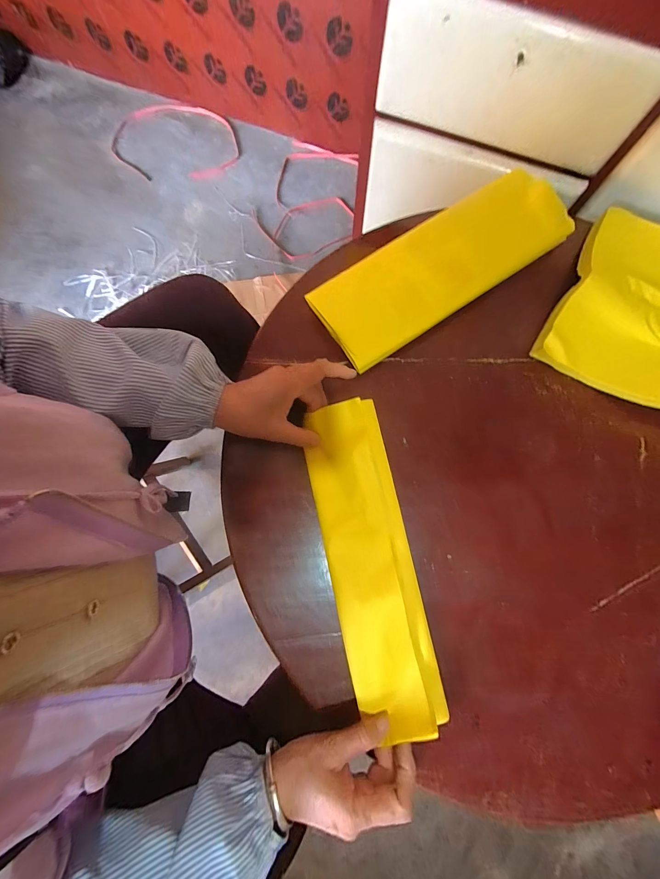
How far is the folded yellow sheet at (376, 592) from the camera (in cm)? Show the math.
Edge pixels: (330, 405), (410, 741)
True size ≈ 37.9 cm
Size in pixels = √((410 − 330)² + (741 − 405)²) = 345 px
Focal length ≈ 310 px
Distance from the camera = focal length × true size ÷ size in pixels = 310 × 37.9 ÷ 345 = 34.1 cm
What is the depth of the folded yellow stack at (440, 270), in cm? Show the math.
Edge pixels: (331, 336), (553, 191)
True size ≈ 33.9 cm
Size in pixels = √((553 − 331)² + (336 − 191)²) = 265 px
Distance from the camera = focal length × true size ÷ size in pixels = 310 × 33.9 ÷ 265 = 39.7 cm
